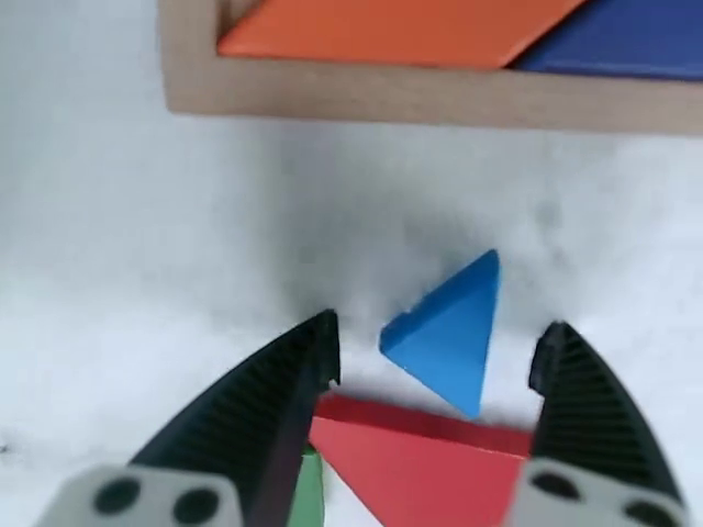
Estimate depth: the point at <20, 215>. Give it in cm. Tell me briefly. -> The point at <20, 215> sits 10.8 centimeters from the camera.
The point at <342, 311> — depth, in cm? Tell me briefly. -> Relative to the camera, the point at <342, 311> sits at a depth of 12.0 centimeters.
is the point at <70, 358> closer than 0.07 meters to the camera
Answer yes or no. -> no
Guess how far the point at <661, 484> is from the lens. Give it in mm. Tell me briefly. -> From the lens, the point at <661, 484> is about 74 millimeters away.
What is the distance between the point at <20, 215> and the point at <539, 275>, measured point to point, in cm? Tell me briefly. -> Measured point to point, the point at <20, 215> and the point at <539, 275> are 11.7 centimeters apart.
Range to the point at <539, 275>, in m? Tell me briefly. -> The distance from the camera to the point at <539, 275> is 0.117 meters.
